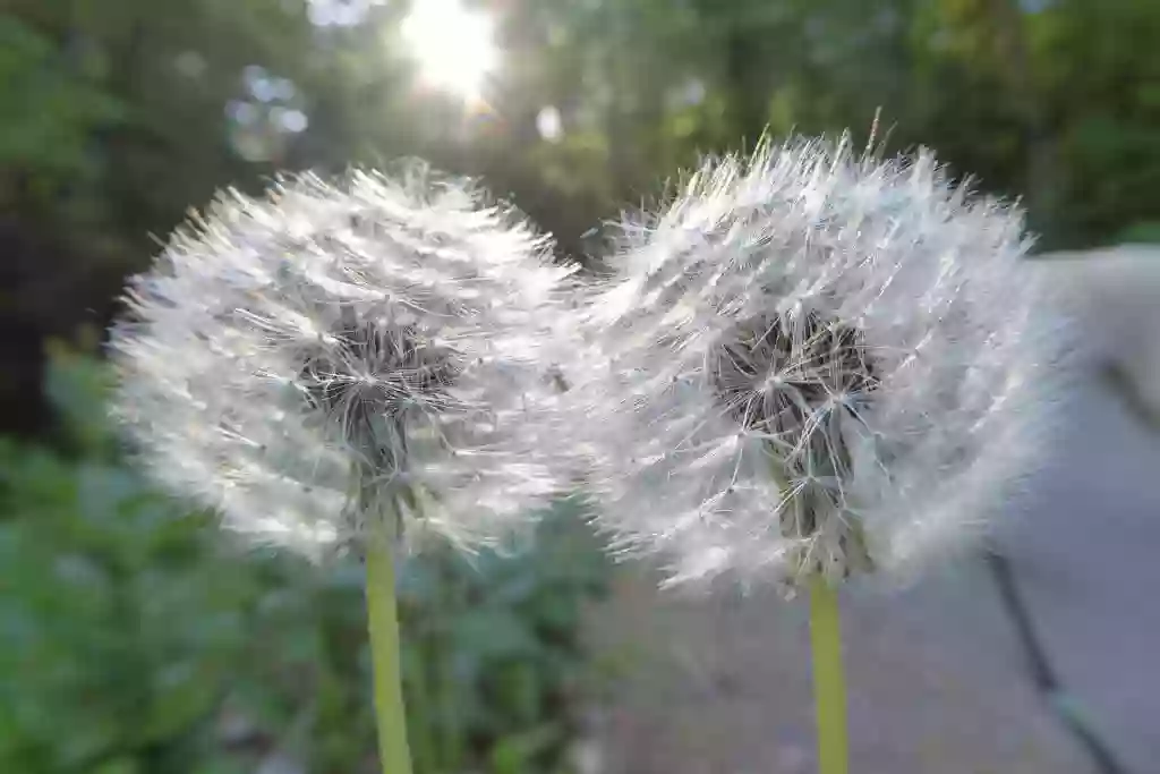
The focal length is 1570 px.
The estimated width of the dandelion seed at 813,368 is 42 mm.
